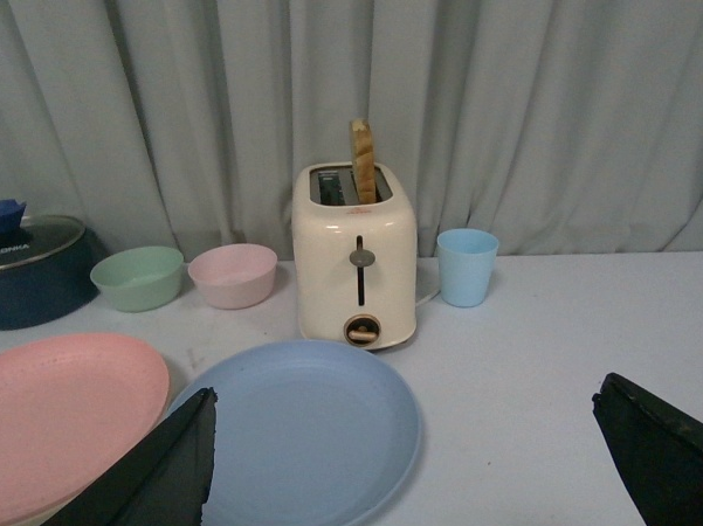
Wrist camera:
The light blue plate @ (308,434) is to the right of the end effector, true? Answer in JSON. Answer: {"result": false}
how far is the light blue plate in front of gripper along the direction its pointing
Report lengths in inches. Answer in JSON. Answer: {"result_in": 9.1}
From the hand camera, give the light blue plate's vertical offset from the gripper centerline. Report lengths in inches. Answer in JSON. Use signs: + is down. Answer: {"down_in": 10.5}
